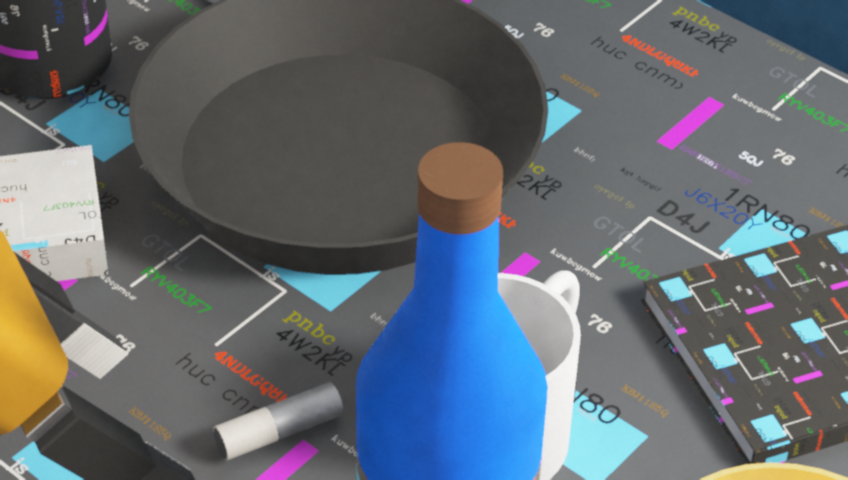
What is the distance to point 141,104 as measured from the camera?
109.6cm

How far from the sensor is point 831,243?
1.060 m

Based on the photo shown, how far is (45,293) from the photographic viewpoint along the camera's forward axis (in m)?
0.841

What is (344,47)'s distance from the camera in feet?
3.897

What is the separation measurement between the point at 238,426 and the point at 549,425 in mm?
157

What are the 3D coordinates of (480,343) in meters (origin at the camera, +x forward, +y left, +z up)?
(0.712, -0.021, -0.039)

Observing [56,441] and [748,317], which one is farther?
[748,317]

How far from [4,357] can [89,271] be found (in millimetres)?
327

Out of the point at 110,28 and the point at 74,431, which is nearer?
the point at 74,431

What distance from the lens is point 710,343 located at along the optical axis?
100.4 cm

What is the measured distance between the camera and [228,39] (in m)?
1.162

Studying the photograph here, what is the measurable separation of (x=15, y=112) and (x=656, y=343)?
41.4 centimetres

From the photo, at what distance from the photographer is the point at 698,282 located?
1036 millimetres

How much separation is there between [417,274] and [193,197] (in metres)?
0.413

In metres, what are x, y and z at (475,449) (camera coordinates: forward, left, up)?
(0.726, -0.020, -0.080)

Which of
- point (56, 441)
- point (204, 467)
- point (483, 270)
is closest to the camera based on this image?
point (483, 270)

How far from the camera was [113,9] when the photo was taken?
1.224m

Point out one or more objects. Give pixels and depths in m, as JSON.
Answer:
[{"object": "bottle", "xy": [453, 346], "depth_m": 0.710}, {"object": "pan", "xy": [328, 120], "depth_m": 1.144}]
